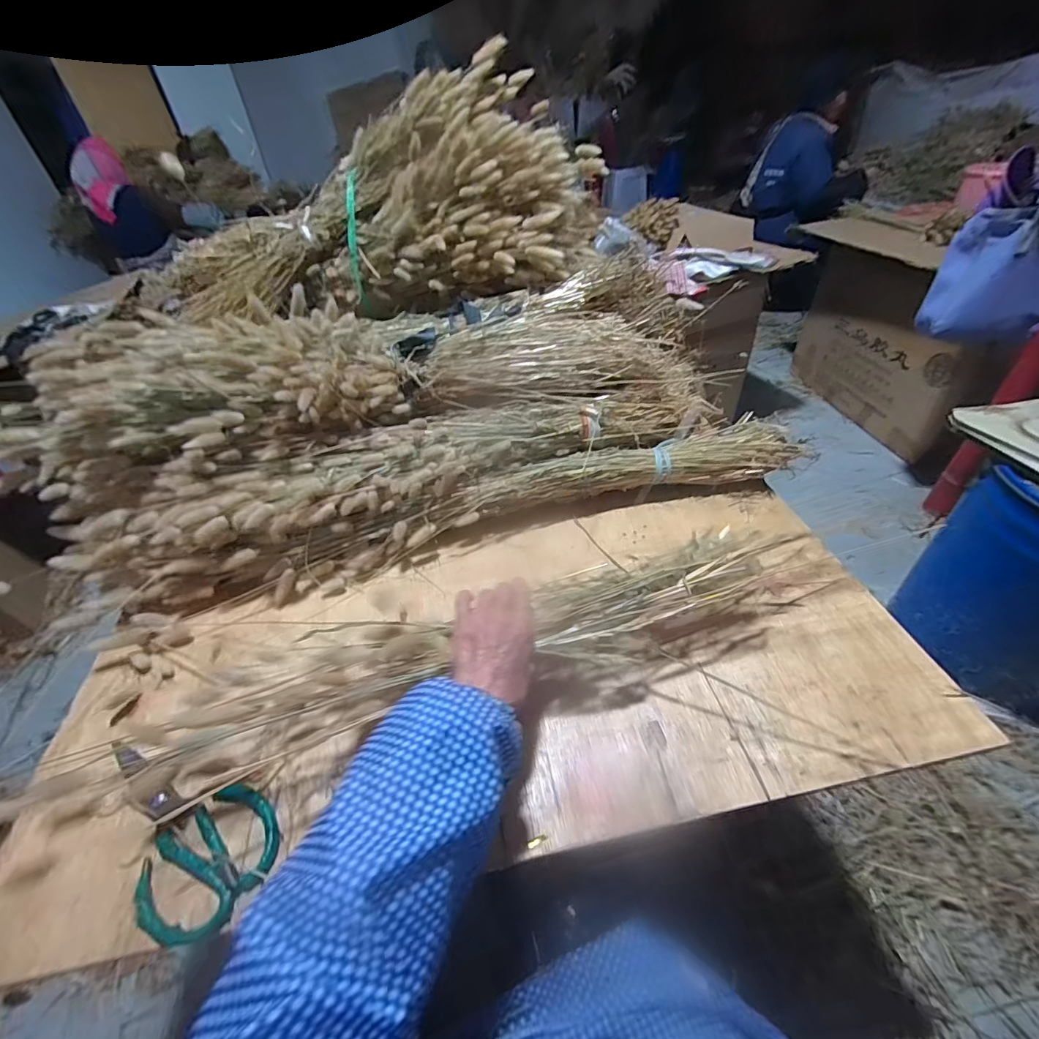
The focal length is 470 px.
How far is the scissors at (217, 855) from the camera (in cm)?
42.5
